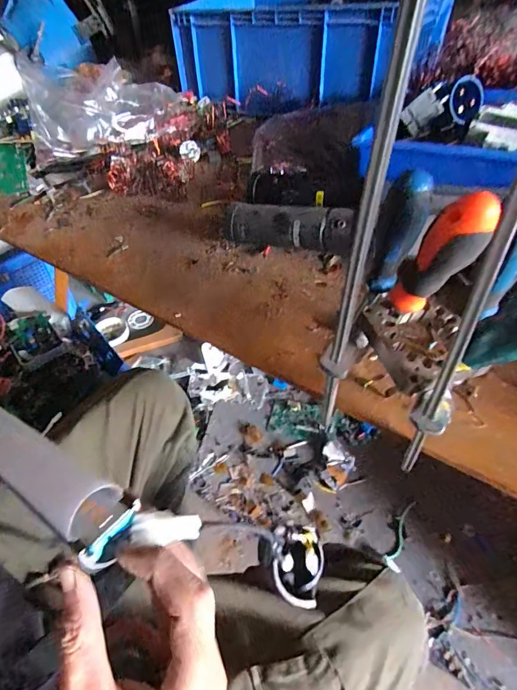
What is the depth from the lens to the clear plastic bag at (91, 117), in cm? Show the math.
Edges: (27, 103), (186, 103)
Actual span across the line of sight: about 28.3 cm
Span in the image = 186 - 27 = 159 px
Focal length: about 420 px
Depth = focal length * actual span / span in the image = 420 * 28.3 / 159 = 74.8 cm
